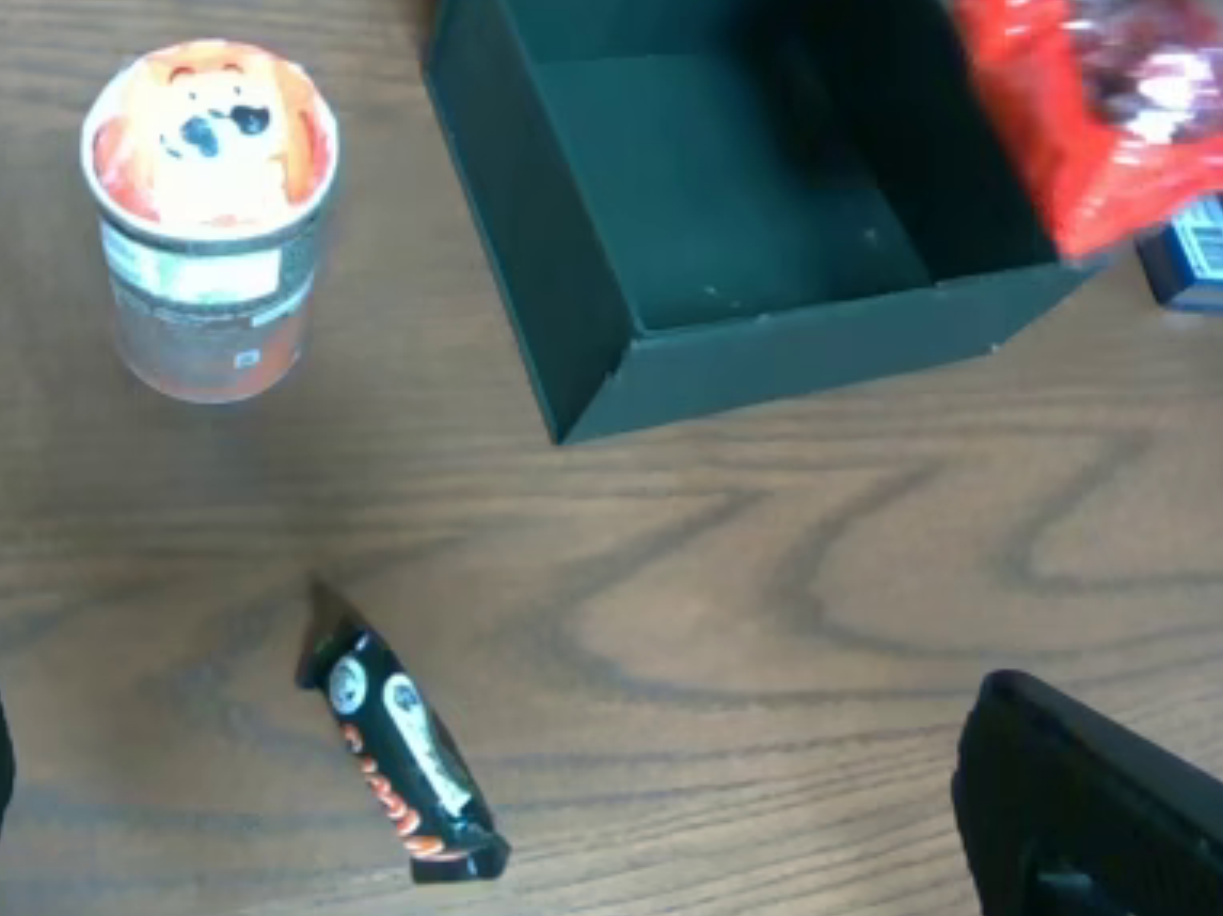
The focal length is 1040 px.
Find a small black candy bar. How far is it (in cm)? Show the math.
Position in the image: (401, 747)
Endpoints: (357, 757), (434, 712)
Size in pixels = sqrt((434 - 357)^2 + (757 - 712)^2) = 89 px
True size: about 2.5 cm
Depth = focal length * true size / size in pixels = 1040 * 2.5 / 89 = 29.2 cm
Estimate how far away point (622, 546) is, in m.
0.365
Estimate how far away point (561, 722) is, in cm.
33.2
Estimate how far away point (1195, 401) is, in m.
0.459
